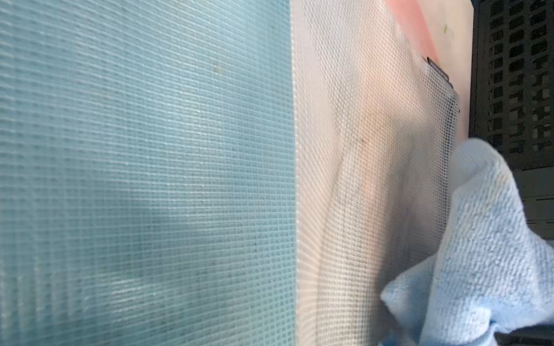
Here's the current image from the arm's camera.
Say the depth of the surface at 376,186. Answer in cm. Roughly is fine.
17 centimetres or so.
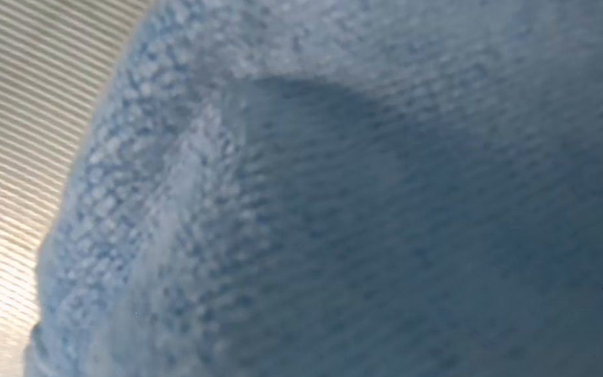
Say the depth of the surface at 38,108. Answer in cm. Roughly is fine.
13 centimetres or so.
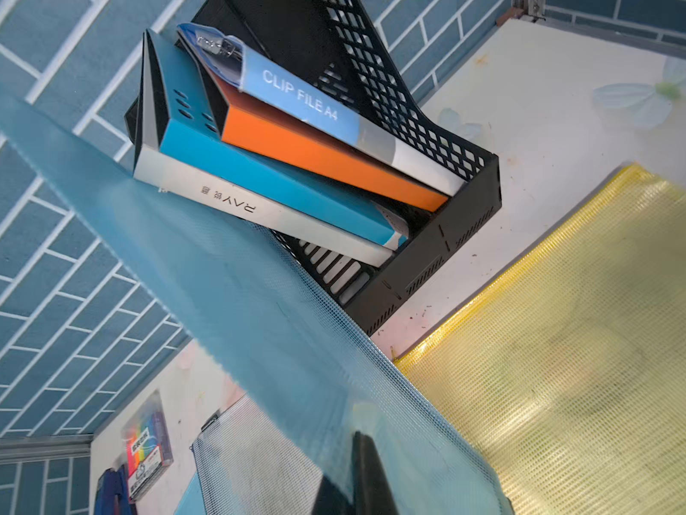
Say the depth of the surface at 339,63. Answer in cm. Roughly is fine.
41 centimetres or so.
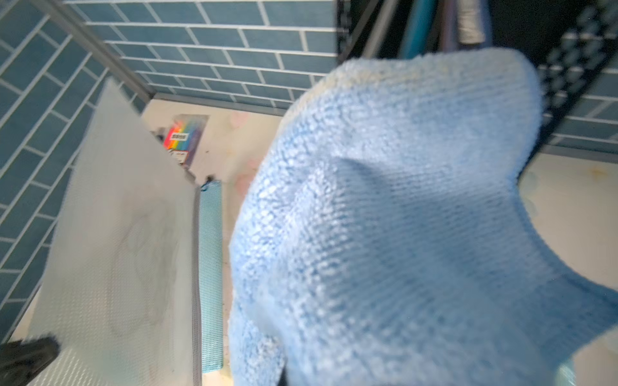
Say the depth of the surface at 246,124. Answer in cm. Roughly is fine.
56 centimetres or so.
